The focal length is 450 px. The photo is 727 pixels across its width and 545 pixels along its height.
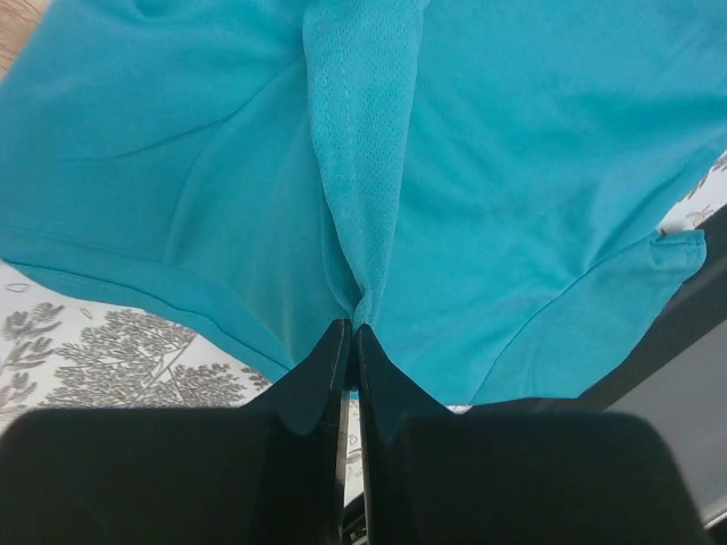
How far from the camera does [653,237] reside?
0.948 ft

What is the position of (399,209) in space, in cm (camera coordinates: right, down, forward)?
(2.4, -3.6, 23.8)

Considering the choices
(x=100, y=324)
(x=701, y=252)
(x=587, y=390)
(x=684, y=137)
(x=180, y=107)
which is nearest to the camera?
(x=180, y=107)

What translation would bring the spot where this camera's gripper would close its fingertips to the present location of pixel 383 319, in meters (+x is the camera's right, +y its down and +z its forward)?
(0.018, 0.007, 0.115)

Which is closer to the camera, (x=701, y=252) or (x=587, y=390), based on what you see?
(x=701, y=252)

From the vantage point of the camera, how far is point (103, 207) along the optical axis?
201 mm

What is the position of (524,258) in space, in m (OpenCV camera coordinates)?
(0.104, -0.011, 0.273)

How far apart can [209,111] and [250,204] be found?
0.146 feet

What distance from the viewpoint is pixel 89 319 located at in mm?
229

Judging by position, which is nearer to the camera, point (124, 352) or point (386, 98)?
point (386, 98)

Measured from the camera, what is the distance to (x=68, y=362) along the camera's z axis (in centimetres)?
23.8

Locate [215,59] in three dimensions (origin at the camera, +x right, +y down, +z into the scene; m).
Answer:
(-0.057, -0.088, 0.180)

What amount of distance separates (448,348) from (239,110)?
187mm

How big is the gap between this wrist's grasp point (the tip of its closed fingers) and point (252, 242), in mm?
92

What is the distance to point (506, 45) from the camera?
8.34 inches

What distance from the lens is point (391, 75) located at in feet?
0.55

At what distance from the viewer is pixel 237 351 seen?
252mm

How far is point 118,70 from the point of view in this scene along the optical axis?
17.4 centimetres

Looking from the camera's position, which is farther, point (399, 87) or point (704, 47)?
point (704, 47)

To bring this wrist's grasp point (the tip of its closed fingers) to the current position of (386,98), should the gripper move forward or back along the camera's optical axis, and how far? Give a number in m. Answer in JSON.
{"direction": "forward", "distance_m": 0.020}

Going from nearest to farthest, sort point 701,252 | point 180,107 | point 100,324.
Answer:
point 180,107, point 100,324, point 701,252

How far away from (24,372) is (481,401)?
0.944 feet

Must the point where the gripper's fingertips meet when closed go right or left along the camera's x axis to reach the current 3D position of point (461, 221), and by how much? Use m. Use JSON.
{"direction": "right", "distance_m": 0.062}

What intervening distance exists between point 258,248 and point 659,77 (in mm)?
234

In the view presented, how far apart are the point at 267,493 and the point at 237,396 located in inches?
10.38

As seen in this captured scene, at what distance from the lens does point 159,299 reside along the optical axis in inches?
8.91
